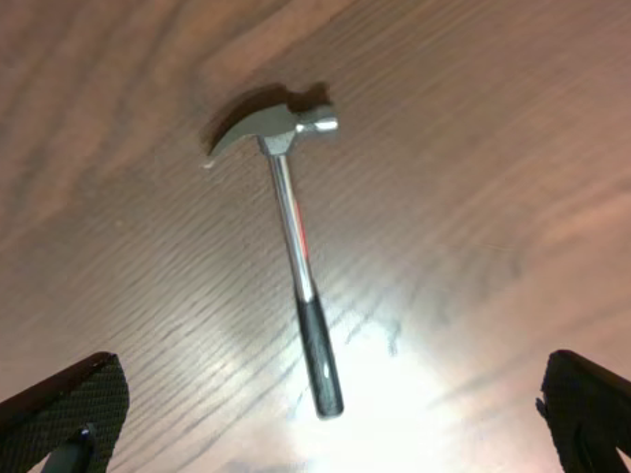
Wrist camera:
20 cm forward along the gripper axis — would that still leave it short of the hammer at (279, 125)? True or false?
False.
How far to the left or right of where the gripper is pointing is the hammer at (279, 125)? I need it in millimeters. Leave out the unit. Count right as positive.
-22
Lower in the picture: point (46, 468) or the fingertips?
Point (46, 468).
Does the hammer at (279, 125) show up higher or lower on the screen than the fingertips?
Higher.
